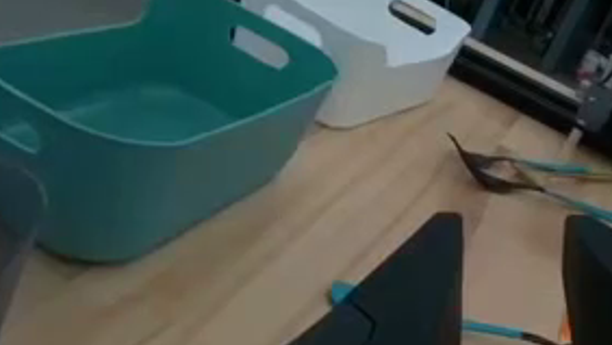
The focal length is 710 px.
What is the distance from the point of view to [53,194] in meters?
0.334

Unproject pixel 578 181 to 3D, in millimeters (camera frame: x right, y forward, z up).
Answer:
(256, 633, -9)

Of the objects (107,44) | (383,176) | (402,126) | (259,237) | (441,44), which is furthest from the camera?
(441,44)

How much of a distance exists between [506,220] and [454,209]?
0.045m

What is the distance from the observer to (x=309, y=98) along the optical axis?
40.7 cm

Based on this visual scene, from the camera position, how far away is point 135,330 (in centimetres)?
33.6

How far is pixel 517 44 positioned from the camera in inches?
131.73

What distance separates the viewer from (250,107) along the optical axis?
501mm

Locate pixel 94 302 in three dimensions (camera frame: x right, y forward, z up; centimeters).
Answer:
(-9.1, 34.3, -5.7)

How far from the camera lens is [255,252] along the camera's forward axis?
0.406 meters

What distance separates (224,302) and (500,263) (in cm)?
19.9

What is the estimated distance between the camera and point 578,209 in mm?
583

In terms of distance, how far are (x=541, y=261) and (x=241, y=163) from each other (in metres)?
0.234

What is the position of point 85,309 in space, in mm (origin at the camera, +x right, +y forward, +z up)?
(-93, 338, -59)

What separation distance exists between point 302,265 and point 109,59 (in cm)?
18.4

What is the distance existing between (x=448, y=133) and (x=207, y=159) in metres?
0.334

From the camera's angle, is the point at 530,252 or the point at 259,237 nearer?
the point at 259,237

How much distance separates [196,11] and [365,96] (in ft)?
0.468

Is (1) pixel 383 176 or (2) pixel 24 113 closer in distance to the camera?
(2) pixel 24 113

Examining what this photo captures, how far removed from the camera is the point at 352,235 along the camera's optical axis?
17.62 inches

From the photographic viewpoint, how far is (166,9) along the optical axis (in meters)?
0.493

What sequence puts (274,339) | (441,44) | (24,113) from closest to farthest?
(24,113)
(274,339)
(441,44)

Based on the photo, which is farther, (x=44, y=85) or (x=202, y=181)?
(x=44, y=85)
